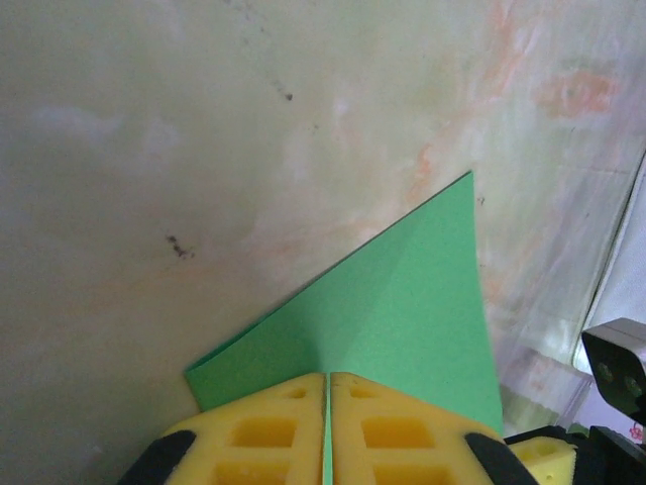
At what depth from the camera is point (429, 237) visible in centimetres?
11.3

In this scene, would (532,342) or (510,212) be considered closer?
(510,212)

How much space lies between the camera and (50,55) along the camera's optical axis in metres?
0.04

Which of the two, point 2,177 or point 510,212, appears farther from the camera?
point 510,212

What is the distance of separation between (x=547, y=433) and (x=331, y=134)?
0.739 feet

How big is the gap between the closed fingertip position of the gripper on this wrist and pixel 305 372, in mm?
8

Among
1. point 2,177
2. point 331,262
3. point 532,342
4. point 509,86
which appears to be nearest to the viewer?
point 2,177

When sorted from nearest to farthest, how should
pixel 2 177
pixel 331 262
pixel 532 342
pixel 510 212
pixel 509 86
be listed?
pixel 2 177
pixel 331 262
pixel 509 86
pixel 510 212
pixel 532 342

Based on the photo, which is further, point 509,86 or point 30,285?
point 509,86

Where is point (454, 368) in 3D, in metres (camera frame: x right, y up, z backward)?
(0.052, -0.049, -0.155)

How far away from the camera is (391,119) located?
8.7 cm

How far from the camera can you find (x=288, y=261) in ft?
0.25

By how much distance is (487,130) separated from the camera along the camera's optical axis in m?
0.12

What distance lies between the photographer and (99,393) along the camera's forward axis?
56 mm

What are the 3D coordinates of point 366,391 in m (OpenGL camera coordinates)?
(0.009, -0.030, -0.079)

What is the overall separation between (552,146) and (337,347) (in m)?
0.14

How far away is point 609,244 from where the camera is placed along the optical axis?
0.37m

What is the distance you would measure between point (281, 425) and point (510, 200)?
0.411 ft

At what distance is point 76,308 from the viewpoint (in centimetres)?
5.1

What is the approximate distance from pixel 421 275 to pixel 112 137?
89 millimetres

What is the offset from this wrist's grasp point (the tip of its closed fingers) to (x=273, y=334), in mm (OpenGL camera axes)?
(-11, 11, 16)

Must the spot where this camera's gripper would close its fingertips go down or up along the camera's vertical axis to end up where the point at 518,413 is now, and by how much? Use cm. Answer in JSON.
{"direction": "down", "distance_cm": 9.4}

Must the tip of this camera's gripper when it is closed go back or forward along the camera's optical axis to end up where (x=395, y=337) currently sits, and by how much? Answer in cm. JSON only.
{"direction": "forward", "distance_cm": 1.8}

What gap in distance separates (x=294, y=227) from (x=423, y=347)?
76mm

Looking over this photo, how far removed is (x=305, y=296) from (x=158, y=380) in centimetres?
3.2

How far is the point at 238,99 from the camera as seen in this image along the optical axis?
0.195 ft

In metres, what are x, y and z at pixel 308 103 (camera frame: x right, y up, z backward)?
(-0.003, 0.024, -0.069)
